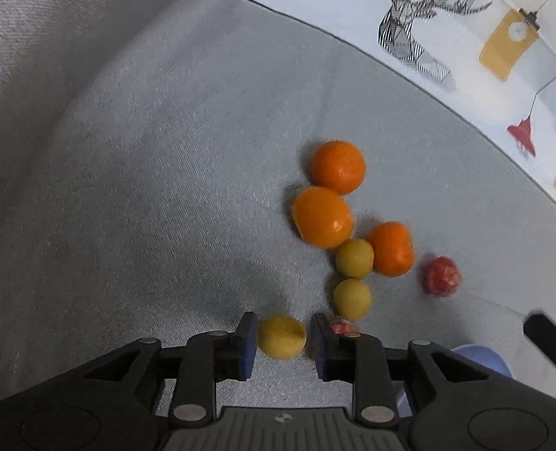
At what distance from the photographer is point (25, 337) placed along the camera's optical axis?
0.140 metres

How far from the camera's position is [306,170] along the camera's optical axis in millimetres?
231

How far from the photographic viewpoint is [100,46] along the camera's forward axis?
0.449 feet

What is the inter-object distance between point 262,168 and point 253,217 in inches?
1.46

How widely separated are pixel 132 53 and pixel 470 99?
15.70 inches

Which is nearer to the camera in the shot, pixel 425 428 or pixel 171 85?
pixel 425 428

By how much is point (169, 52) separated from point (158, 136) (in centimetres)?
8.2

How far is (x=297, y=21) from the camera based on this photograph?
28.1 cm

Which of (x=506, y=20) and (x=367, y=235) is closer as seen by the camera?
(x=367, y=235)

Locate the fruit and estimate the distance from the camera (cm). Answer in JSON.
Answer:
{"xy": [340, 221], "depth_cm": 19.7}

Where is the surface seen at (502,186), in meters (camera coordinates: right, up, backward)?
(0.276, 0.053, -0.323)

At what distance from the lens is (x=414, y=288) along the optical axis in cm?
23.8

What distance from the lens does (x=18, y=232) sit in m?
0.150

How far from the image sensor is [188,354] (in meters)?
0.085

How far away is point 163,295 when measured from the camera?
17.6 cm

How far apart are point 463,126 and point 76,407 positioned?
41.5 cm

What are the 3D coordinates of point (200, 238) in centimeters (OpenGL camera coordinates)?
(-4.8, -0.8, -19.3)

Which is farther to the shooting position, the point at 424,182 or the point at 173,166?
the point at 424,182
